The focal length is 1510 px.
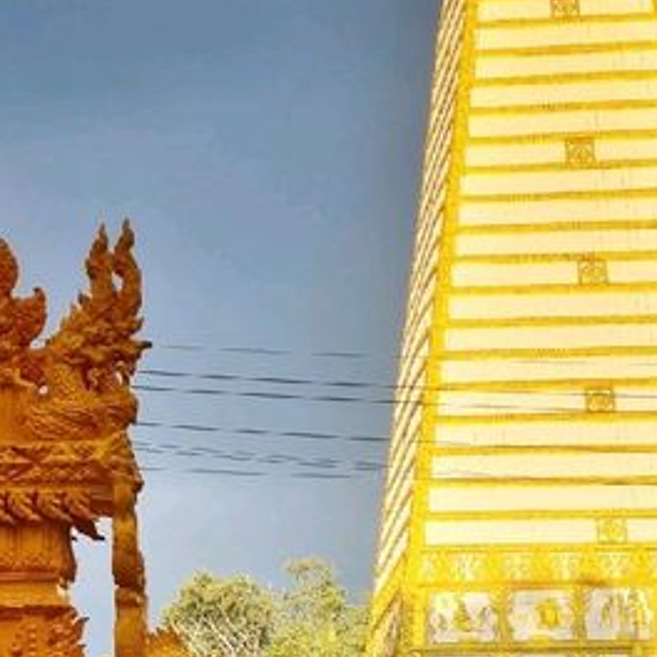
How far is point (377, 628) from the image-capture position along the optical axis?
107 ft

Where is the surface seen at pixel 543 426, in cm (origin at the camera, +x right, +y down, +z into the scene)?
(434, 200, 3080)

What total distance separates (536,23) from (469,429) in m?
10.0

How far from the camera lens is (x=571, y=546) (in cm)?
2990

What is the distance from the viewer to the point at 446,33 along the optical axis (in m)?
38.1

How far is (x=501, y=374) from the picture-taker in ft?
102

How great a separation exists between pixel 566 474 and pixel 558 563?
1.94 metres

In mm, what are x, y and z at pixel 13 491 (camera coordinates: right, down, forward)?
(-684, 354, 3232)

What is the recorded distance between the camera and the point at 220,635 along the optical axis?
48.6m

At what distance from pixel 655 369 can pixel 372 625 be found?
27.8 ft

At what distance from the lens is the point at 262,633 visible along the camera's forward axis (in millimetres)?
49498

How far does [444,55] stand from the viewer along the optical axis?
3785 cm

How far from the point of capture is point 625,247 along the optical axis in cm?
3259

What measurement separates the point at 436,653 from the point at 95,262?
26.2 m

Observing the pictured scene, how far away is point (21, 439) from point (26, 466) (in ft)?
0.27

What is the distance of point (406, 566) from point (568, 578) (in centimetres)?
314

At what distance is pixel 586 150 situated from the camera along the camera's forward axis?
3346cm

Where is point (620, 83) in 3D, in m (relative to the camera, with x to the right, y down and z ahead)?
(6.44, -5.40, 34.23)
